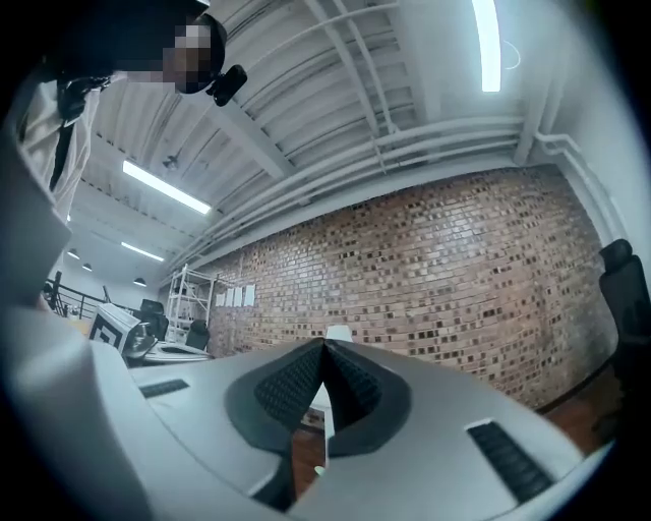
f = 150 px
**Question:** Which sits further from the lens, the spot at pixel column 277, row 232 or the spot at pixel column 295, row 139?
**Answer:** Looks like the spot at pixel column 277, row 232.

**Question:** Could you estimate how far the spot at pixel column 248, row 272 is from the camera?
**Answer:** 2.04 metres, roughly.

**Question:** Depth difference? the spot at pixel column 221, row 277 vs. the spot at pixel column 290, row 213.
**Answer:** Around 0.41 metres, I think.

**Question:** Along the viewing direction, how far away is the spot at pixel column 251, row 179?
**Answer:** I'd say 1.75 metres.

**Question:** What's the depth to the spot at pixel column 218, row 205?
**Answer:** Around 2.10 metres.

